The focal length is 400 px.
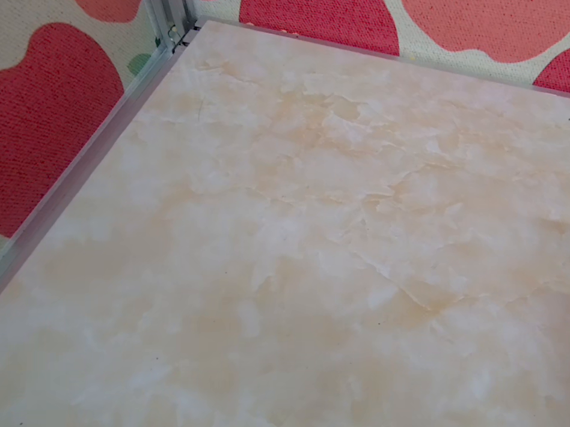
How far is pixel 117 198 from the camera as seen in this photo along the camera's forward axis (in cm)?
33.6

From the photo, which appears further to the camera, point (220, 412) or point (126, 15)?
point (126, 15)

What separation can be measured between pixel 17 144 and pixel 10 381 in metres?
0.190

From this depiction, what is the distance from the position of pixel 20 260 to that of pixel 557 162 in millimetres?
422

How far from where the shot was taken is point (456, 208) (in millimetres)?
305

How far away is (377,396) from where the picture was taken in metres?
0.226

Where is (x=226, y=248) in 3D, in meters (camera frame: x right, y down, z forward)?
(-0.038, 0.025, 0.300)

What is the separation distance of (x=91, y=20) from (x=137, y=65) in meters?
0.074

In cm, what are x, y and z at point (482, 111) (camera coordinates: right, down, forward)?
(19.0, -9.2, 37.1)

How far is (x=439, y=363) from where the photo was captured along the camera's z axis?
23.3 cm

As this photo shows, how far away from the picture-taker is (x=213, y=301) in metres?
0.276

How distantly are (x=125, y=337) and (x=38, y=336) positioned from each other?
0.051 metres

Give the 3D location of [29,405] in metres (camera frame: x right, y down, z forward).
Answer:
(-0.139, 0.102, 0.248)

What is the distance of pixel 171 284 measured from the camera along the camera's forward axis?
0.287 meters

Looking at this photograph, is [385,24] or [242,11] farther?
[242,11]

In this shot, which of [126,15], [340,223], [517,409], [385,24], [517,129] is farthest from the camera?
[126,15]

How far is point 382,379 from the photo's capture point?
23.2 centimetres

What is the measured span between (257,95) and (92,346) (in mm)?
241

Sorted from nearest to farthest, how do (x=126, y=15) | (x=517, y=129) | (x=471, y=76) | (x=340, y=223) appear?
(x=340, y=223) → (x=517, y=129) → (x=471, y=76) → (x=126, y=15)

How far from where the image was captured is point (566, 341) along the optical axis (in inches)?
9.11

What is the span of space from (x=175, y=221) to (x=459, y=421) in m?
0.233

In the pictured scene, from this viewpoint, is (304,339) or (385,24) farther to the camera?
(385,24)

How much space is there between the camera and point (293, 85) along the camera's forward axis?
0.407 meters
